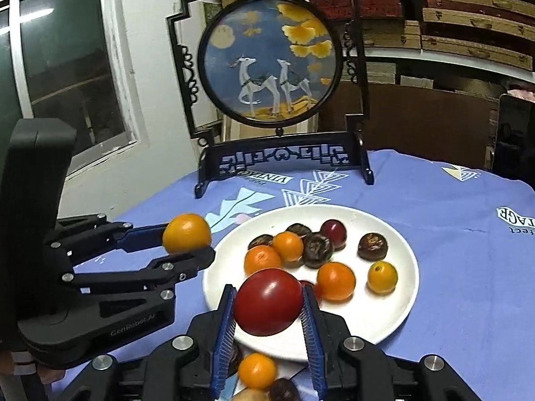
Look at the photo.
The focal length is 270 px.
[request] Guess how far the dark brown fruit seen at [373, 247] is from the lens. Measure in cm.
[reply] roughly 32.8 cm
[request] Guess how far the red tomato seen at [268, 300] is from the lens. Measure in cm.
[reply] roughly 10.5 cm
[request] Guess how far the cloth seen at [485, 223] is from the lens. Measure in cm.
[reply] roughly 35.3 cm
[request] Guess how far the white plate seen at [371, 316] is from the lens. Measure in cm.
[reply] roughly 26.6 cm
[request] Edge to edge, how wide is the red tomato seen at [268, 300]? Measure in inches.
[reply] roughly 1.1 in
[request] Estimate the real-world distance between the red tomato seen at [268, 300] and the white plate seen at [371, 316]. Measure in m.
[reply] roughly 0.207 m
